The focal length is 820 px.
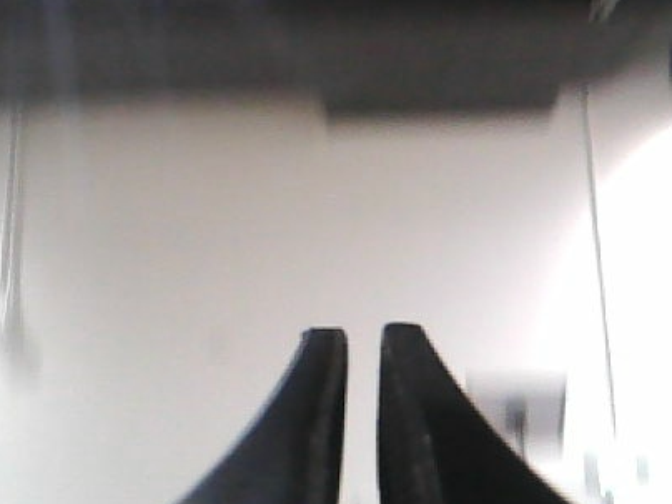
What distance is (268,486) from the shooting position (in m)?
0.07

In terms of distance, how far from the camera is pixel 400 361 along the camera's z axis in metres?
0.10

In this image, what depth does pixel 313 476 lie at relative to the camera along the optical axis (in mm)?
76

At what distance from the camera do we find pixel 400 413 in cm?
8.7

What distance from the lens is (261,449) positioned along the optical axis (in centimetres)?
7.9
